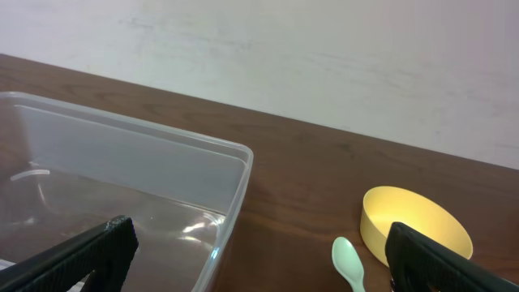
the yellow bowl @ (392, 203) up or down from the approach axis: down
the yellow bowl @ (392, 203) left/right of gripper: right
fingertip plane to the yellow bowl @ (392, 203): 0.224 m
